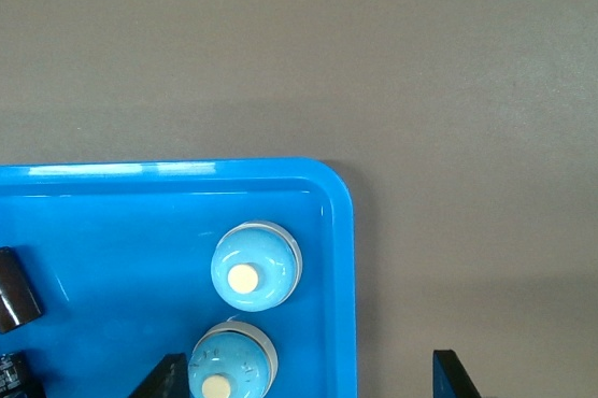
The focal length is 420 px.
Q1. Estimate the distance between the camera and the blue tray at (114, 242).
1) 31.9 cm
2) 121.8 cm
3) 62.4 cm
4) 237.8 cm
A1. 1)

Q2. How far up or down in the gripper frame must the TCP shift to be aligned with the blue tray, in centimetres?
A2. 1.4 cm up

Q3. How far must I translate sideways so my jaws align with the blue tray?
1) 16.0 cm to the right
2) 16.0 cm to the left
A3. 2)

